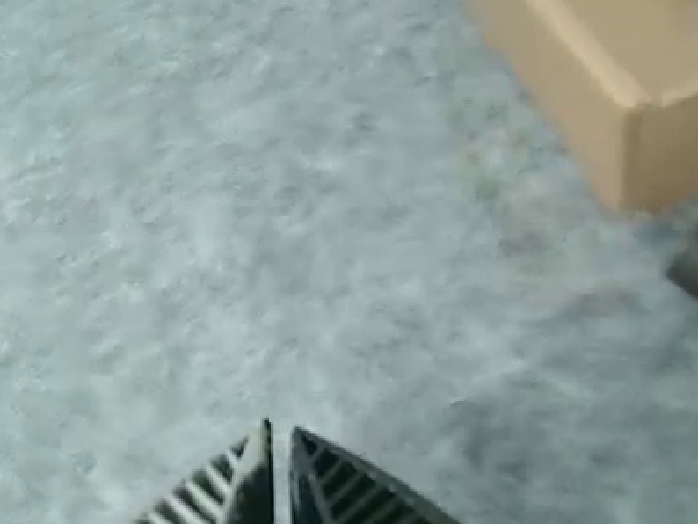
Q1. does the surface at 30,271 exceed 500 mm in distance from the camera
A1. no

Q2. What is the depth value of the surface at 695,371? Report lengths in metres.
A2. About 0.164 m from the camera.

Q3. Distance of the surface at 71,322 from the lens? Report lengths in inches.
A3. About 8.5 in from the camera.

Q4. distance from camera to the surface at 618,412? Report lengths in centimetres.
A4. 16.4 cm, roughly.

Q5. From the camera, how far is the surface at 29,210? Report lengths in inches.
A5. Depth: 9.4 in.

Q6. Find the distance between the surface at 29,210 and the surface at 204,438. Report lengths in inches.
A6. Best guess: 3.9 in.

